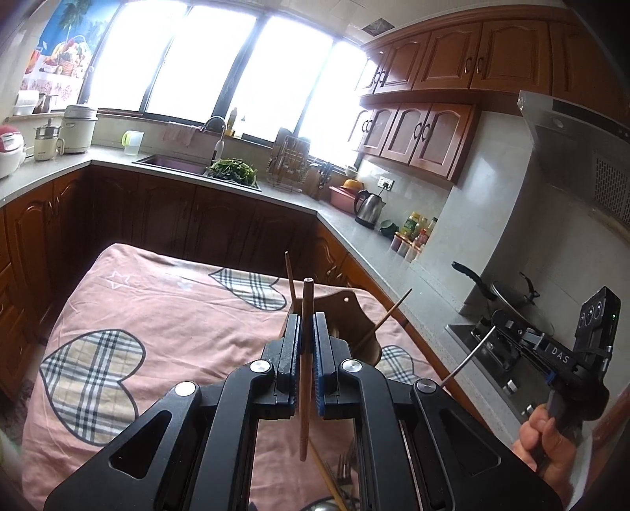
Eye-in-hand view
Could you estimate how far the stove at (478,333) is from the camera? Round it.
about 63 cm
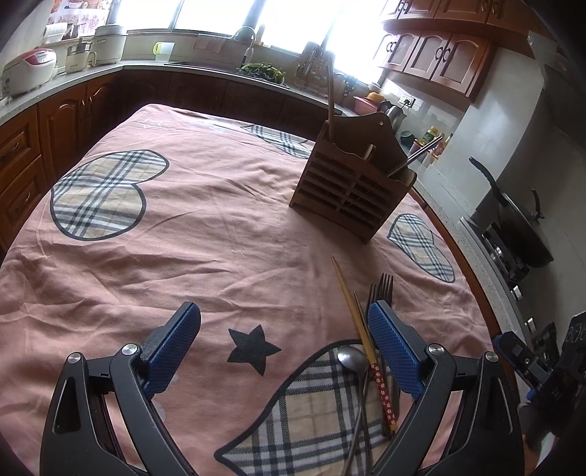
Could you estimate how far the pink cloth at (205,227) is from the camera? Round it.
about 24 cm
